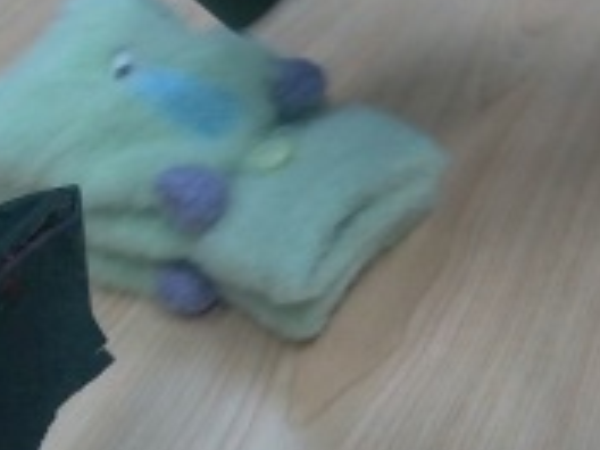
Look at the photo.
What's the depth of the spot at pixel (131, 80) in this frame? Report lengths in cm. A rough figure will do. 18 cm
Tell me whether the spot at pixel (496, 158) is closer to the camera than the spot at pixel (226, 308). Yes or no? no
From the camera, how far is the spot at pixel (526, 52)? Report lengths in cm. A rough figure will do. 26 cm
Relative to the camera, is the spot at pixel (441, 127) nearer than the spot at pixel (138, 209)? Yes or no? no
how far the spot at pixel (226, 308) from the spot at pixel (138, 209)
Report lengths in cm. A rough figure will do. 3 cm
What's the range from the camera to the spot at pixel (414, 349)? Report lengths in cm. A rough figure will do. 17 cm
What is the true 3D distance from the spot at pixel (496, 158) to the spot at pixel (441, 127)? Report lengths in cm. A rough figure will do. 2 cm
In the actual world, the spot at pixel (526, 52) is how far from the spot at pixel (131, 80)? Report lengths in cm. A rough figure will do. 15 cm
